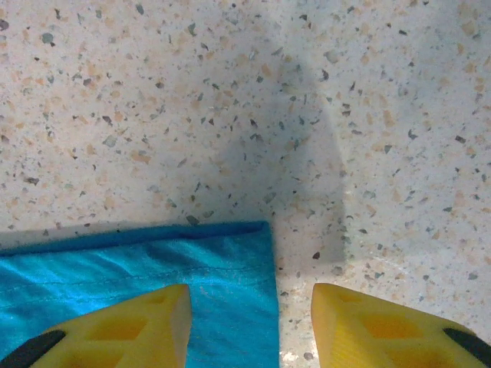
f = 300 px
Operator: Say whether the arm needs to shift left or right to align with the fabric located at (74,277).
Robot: Left
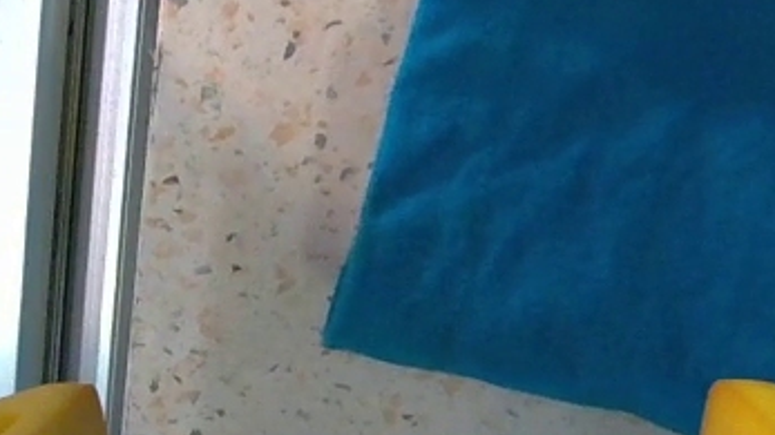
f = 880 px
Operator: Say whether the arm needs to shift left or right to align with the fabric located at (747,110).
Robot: Right
